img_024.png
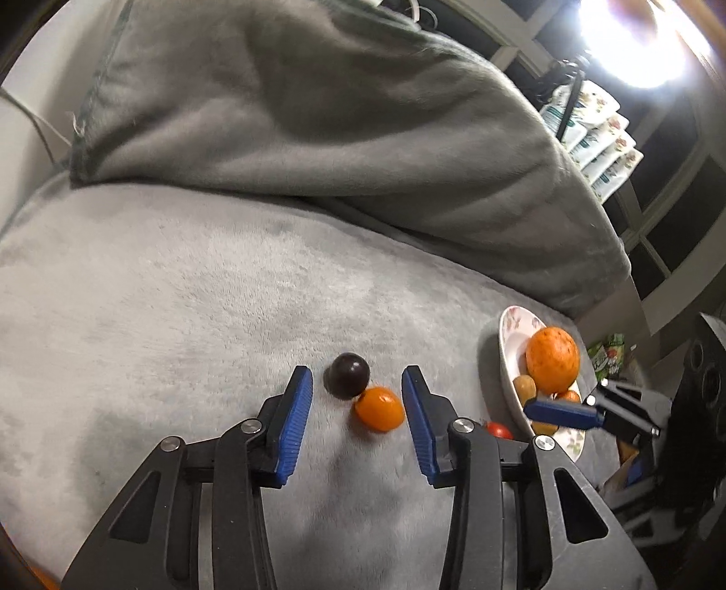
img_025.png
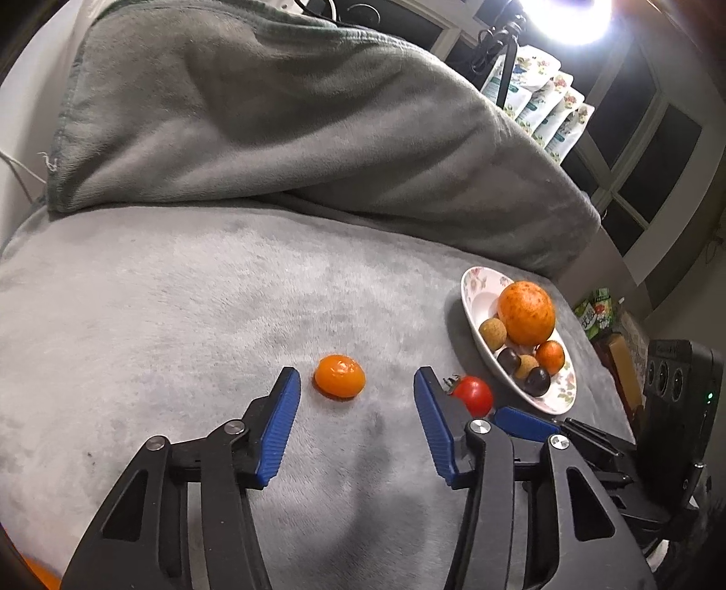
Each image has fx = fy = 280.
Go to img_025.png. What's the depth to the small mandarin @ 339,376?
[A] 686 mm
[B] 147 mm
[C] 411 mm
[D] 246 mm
B

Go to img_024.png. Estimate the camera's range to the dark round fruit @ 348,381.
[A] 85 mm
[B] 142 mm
B

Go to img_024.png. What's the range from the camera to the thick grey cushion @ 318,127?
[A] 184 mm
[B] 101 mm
A

